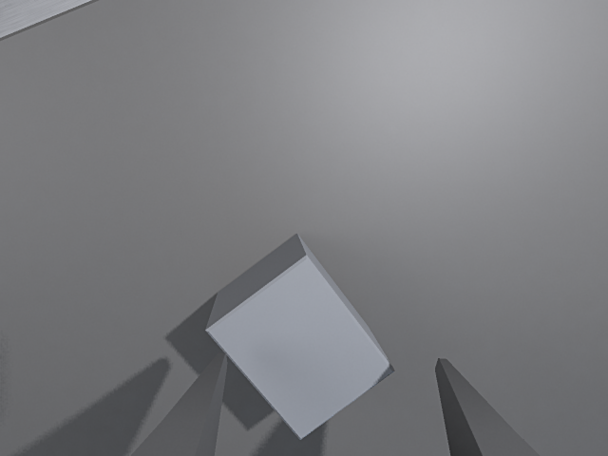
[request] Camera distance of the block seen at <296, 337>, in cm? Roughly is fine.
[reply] Roughly 16 cm
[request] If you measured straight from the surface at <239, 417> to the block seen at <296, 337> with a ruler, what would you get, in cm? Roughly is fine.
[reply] Roughly 8 cm
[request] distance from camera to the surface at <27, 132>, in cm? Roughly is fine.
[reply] Roughly 18 cm
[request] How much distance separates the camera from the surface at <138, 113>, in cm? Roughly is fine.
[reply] Roughly 18 cm
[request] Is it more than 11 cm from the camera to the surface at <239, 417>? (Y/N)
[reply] Y
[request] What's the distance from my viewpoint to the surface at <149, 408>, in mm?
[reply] Roughly 209 mm
